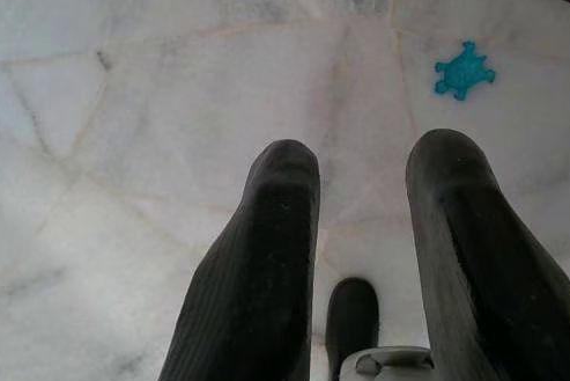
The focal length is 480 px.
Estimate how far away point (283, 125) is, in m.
0.68
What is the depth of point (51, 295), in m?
0.64
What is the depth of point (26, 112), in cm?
66.6
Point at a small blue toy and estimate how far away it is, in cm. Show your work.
Position in the image: (463, 71)
Edges: (437, 93), (486, 56)
Size in pixels = √((486 - 437)² + (93 - 56)²) = 61 px
Real size ≈ 9.2 cm
Depth = focal length × real size / size in pixels = 480 × 9.2 / 61 = 72.4 cm
